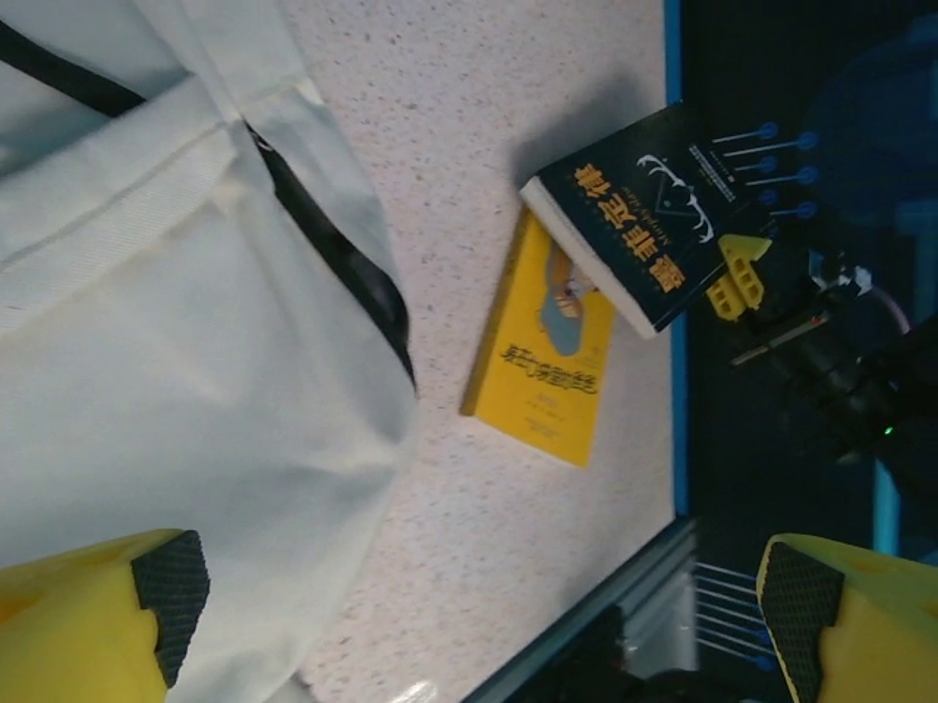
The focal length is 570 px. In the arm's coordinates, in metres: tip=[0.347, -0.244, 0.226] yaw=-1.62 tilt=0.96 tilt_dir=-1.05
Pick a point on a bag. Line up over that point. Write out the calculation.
Bag: pixel (207, 377)
Where the gripper would land: (79, 427)
Offset right in the picture ≈ 0.028 m
Offset up in the picture ≈ 0.021 m
Picture right, in the arm's axes = (cos(yaw), sin(yaw)) = (cos(-1.62), sin(-1.62)) = (-0.049, -0.999)
Picture up, in the arm's axes = (-sin(yaw), cos(yaw)) = (0.999, -0.049)
Move = offset right × picture right + offset up × picture up = 0.028 × (-0.049, -0.999) + 0.021 × (0.999, -0.049) = (0.020, -0.029) m
New position = tip + move = (0.347, -0.244) + (0.020, -0.029) = (0.367, -0.273) m
Length of the move = √(0.020² + (-0.029)²) = 0.035 m
Already lined up (within 0.02 m)? 0.035 ≥ 0.02, so no
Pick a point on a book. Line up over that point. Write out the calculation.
Book: pixel (535, 380)
Where the gripper would land: (79, 427)
Offset right in the picture ≈ 0.299 m
Offset up in the picture ≈ 0.007 m
Picture right, in the arm's axes = (cos(yaw), sin(yaw)) = (cos(-1.62), sin(-1.62)) = (-0.049, -0.999)
Picture up, in the arm's axes = (-sin(yaw), cos(yaw)) = (0.999, -0.049)
Move = offset right × picture right + offset up × picture up = 0.299 × (-0.049, -0.999) + 0.007 × (0.999, -0.049) = (-0.008, -0.299) m
New position = tip + move = (0.347, -0.244) + (-0.008, -0.299) = (0.339, -0.543) m
Length of the move = √((-0.008)² + (-0.299)²) = 0.299 m
Already lined up (within 0.02 m)? 0.299 ≥ 0.02, so no
